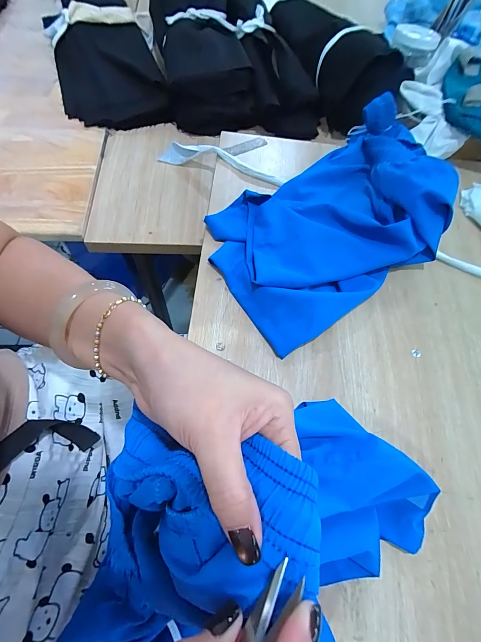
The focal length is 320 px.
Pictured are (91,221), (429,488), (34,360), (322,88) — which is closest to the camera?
(429,488)

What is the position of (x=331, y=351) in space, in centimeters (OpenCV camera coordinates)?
(11.9, 4.0, 41.1)

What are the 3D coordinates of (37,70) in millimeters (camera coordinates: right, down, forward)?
(-435, -537, 679)

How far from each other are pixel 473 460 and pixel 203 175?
1.967 ft

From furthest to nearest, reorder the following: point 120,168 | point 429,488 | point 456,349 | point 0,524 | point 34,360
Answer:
point 120,168 → point 456,349 → point 34,360 → point 429,488 → point 0,524

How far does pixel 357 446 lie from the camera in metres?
0.32

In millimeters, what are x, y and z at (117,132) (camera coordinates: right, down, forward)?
(-245, -377, 631)

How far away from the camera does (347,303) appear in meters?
0.41

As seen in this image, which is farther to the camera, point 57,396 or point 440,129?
point 440,129

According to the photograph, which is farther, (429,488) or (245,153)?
(245,153)

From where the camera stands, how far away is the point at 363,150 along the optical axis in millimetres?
518

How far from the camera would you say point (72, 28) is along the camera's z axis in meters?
0.68

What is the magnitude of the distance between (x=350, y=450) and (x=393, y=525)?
0.275 feet

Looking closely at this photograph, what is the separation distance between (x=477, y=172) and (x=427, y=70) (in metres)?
0.21

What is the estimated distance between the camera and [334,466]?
12.58 inches

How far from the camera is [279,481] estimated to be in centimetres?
15.3

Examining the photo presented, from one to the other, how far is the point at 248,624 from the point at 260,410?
0.09 meters

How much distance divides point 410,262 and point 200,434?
435 millimetres

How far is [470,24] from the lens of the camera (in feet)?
2.12

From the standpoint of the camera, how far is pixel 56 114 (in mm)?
627

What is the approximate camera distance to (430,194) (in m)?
0.42

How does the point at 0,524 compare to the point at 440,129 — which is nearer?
the point at 0,524

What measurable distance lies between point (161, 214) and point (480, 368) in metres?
0.53
